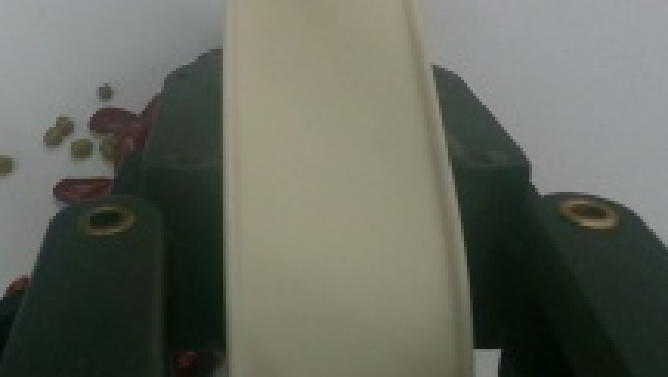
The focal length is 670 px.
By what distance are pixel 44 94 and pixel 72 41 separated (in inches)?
0.81

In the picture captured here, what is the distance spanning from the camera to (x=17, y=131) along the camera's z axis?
16.4cm

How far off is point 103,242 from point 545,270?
0.046 meters

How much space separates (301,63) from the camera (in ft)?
0.268

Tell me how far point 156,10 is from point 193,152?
130 mm

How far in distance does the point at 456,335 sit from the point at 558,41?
0.597 feet

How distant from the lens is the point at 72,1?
7.52 inches

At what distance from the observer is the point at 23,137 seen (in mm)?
163

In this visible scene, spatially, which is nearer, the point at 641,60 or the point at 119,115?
the point at 119,115

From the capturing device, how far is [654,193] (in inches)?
7.94

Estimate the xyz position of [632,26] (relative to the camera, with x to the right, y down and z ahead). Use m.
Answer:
(0.104, -0.057, 0.243)

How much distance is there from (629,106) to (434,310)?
174 millimetres

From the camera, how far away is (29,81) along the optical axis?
173 millimetres

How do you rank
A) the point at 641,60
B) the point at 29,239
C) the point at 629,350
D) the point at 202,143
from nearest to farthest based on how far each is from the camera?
the point at 629,350 → the point at 202,143 → the point at 29,239 → the point at 641,60

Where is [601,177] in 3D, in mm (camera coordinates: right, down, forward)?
(75, -4, 201)

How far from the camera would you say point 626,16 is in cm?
24.5

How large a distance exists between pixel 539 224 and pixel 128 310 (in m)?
0.044

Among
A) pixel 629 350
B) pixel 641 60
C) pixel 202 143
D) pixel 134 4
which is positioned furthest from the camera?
pixel 641 60

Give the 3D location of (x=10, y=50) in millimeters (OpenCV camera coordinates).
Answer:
(-90, -38, 176)

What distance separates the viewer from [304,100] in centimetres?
8.0

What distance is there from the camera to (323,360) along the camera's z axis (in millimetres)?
69

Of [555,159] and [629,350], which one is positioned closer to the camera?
[629,350]
